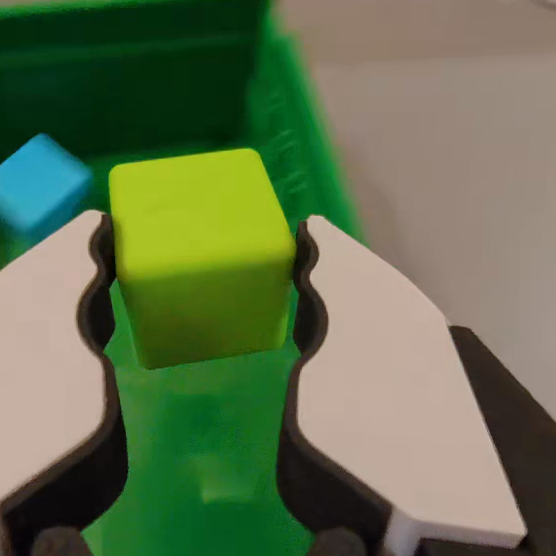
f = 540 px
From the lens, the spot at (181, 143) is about 324 millimeters away.
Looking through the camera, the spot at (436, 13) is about 408 millimeters away.
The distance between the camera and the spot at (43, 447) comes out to 68 millimeters.
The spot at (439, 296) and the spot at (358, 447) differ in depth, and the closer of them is the spot at (358, 447).
